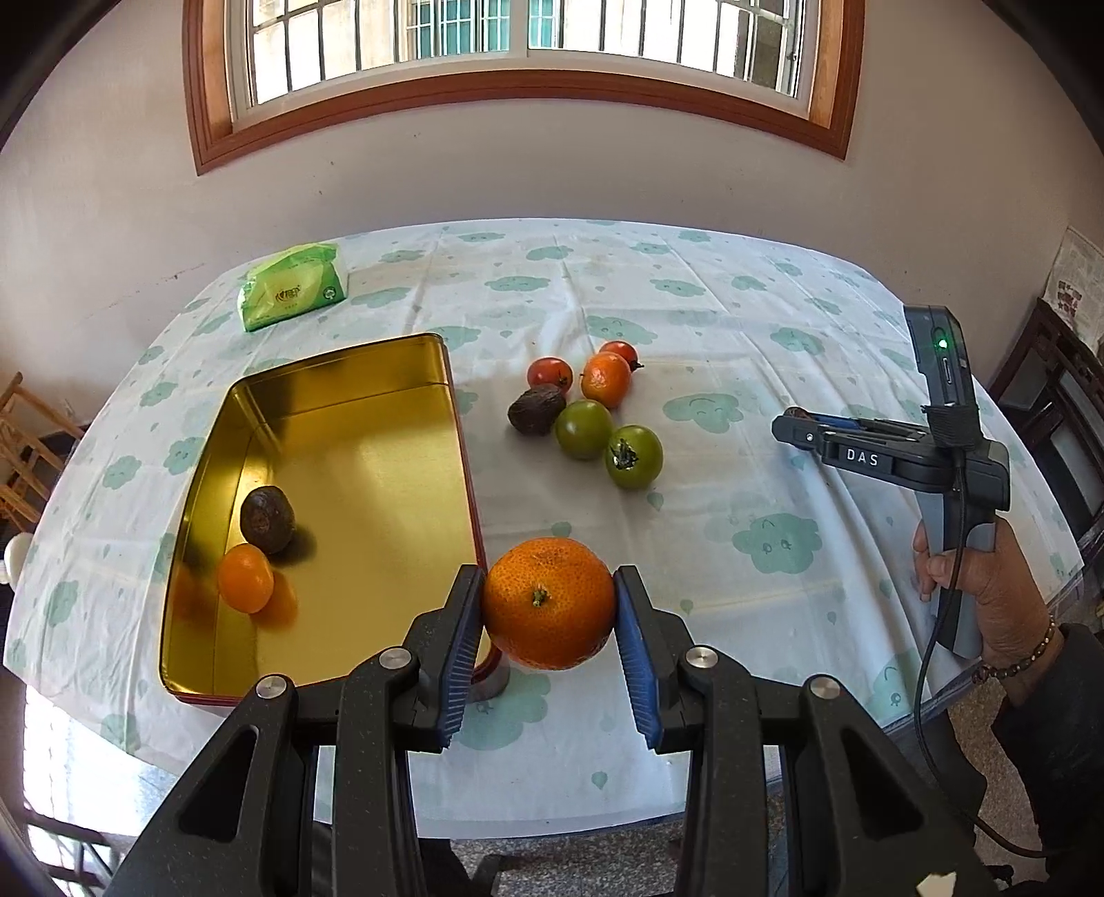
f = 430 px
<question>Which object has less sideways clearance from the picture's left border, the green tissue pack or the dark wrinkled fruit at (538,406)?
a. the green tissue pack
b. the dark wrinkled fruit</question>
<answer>a</answer>
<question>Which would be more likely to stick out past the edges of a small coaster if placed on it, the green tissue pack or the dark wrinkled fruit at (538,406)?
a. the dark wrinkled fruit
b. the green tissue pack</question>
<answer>b</answer>
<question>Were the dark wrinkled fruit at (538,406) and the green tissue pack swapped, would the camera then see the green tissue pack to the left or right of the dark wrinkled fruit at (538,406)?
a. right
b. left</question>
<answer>a</answer>
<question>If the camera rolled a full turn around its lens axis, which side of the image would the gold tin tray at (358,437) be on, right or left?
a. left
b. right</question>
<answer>a</answer>
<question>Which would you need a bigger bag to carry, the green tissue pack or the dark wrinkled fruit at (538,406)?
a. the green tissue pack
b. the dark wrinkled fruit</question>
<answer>a</answer>
